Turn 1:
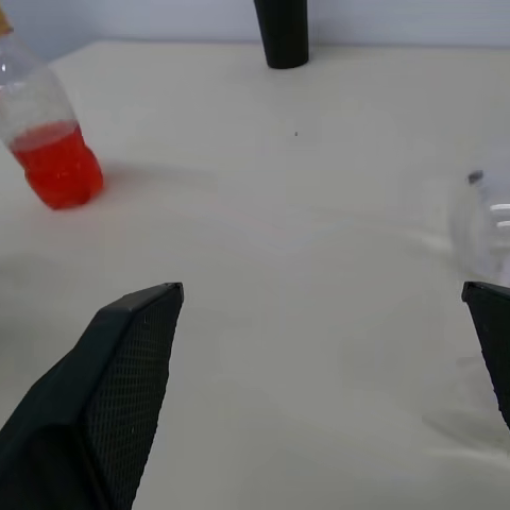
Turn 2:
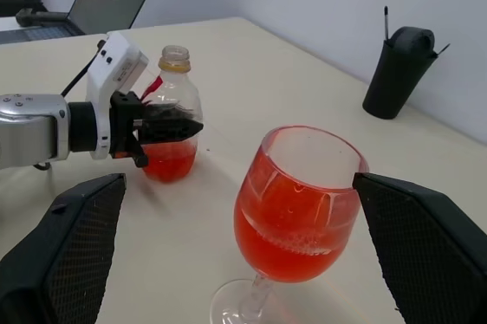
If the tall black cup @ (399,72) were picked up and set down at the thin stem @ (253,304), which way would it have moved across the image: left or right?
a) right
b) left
b
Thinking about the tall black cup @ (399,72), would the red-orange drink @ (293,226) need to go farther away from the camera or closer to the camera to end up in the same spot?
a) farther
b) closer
a
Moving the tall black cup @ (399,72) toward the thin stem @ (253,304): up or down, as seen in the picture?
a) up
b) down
b
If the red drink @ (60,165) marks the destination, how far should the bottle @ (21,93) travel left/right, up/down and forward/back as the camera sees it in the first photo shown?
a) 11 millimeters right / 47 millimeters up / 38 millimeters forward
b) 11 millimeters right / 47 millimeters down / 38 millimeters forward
b
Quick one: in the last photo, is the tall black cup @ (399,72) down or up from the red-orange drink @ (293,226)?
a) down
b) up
b
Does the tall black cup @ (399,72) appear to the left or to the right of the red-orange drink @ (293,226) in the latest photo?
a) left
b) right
b
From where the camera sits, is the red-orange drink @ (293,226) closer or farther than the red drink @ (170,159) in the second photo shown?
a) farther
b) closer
b
